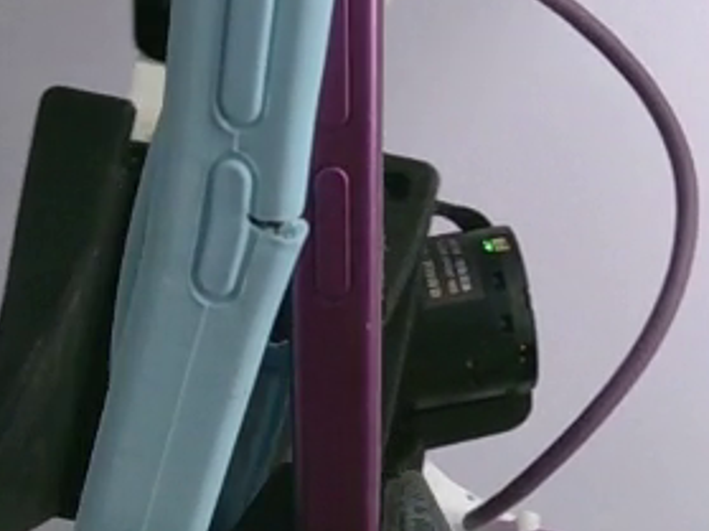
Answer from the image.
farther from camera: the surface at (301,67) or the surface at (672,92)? That would be the surface at (672,92).
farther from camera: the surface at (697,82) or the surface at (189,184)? That would be the surface at (697,82).
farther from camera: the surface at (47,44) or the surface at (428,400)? That would be the surface at (47,44).
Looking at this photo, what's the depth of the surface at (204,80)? It's 9.5 cm away.
